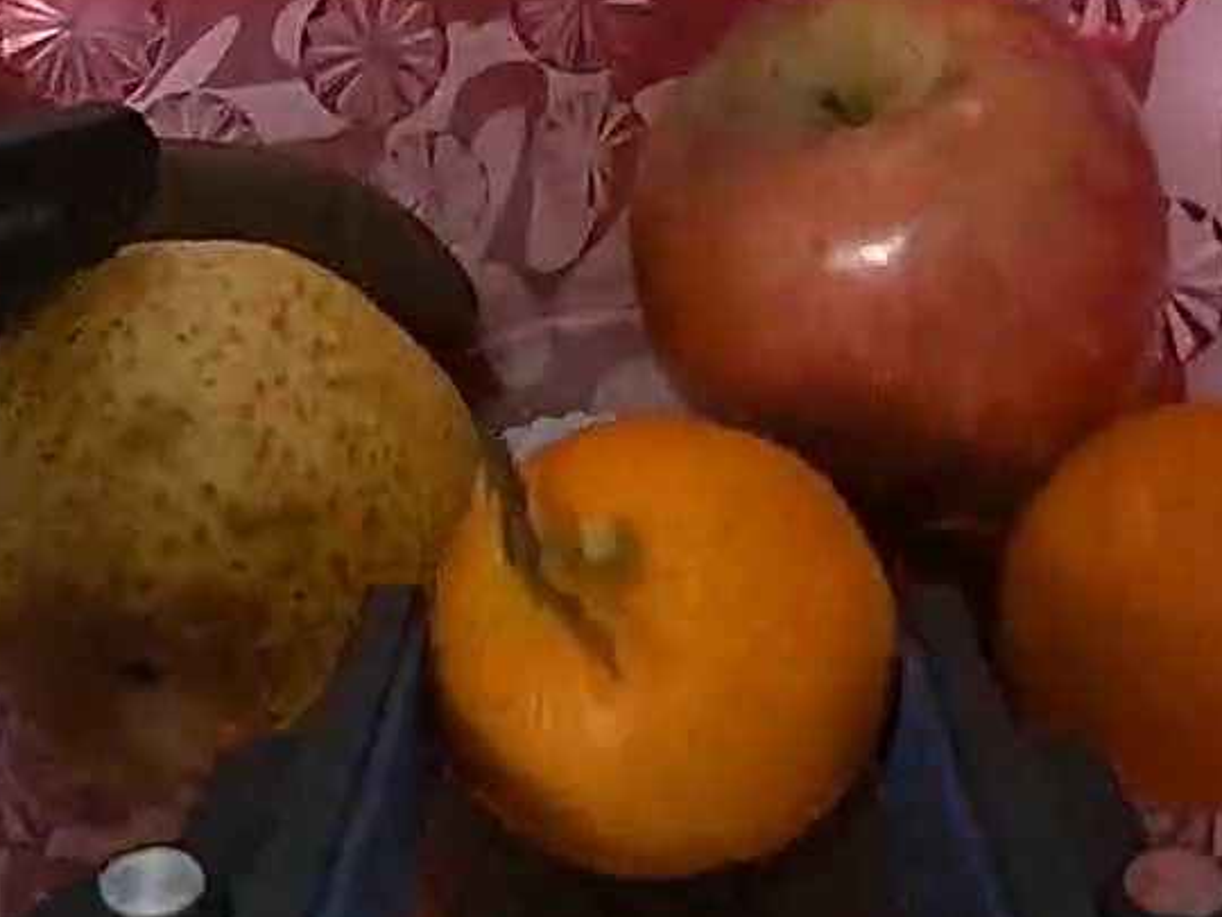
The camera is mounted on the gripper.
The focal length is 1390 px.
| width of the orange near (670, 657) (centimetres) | 3.7 |
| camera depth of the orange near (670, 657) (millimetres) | 101 |
